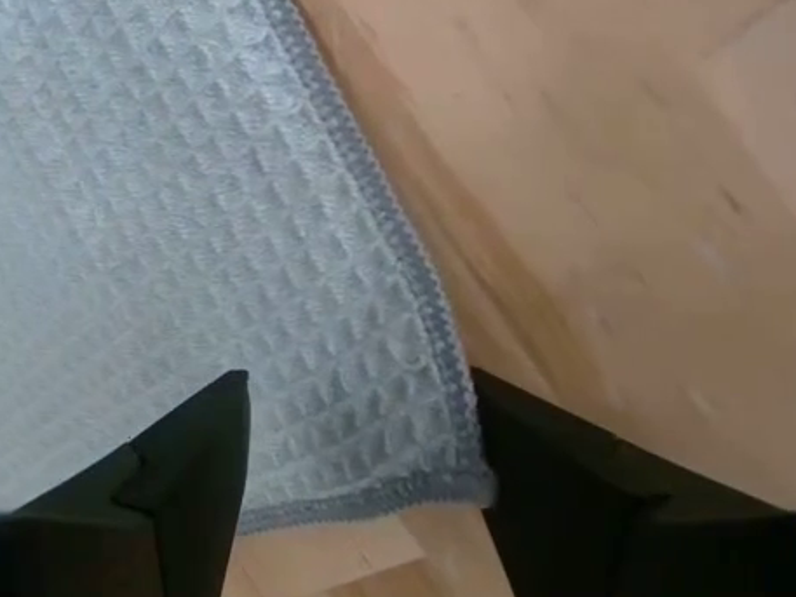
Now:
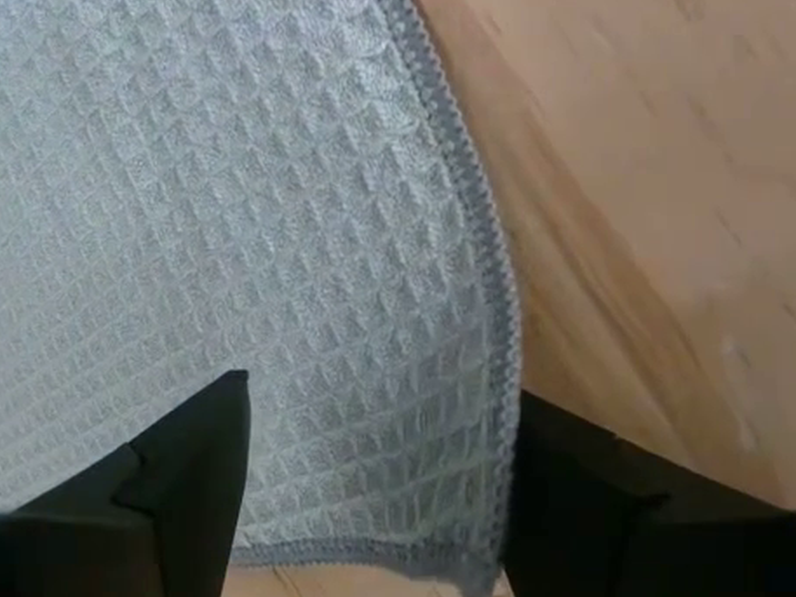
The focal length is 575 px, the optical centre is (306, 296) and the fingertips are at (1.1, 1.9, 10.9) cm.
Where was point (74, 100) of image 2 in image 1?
out of view
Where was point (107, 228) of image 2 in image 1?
[35, 231]
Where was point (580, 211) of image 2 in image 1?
[457, 197]
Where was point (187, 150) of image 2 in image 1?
[98, 148]
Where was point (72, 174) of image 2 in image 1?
out of view
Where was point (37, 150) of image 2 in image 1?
out of view
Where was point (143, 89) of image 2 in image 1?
[54, 93]
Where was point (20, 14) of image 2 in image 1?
out of view
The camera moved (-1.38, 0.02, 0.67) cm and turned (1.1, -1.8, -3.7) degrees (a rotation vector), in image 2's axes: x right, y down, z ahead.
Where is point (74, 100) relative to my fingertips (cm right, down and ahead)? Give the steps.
Same point in image 1: out of view, so can't triangulate
Estimated depth: about 13.6 cm
Right of the camera = (x - centre x) * depth / focal length = (74 - 306) * 13.6 / 575 = -5.5 cm
Down from the camera = (y - centre y) * depth / focal length = (100 - 296) * 13.6 / 575 = -4.6 cm
From the fingertips = (right, down, depth) - fingertips = (-5.5, -4.6, 13.6) - (1.1, 1.9, 10.9) = (-6.6, -6.5, 2.7) cm
Between the fingers? no
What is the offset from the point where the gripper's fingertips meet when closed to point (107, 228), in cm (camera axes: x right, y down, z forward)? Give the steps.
Same point in image 1: (35, 231)
Lens distortion: small
Without the rotation = (35, 231) rotated by (-1.1, 1.8, 3.7) degrees = (62, 227)
Parallax in x = 62 - 107 = -45 px
Pixels from centre = 62 - 306 = -244 px
Depth = (focal length * move right - pixels from centre * move ahead) / parallax = (575 * (-1.38) - (-244) * 0.67) / (-45) = (-793.5 - (-163.48)) / (-45) = -630.02 / (-45) = 14.0 cm
Right of the camera = (x - centre x) * depth / focal length = (107 - 306) * 14.0 / 575 = -4.8 cm
Down from the camera = (y - centre y) * depth / focal length = (228 - 296) * 14.0 / 575 = -1.7 cm
From the fingertips = (right, down, depth) - fingertips = (-4.8, -1.7, 14.0) - (1.1, 1.9, 10.9) = (-5.9, -3.6, 3.1) cm
Between the fingers? no
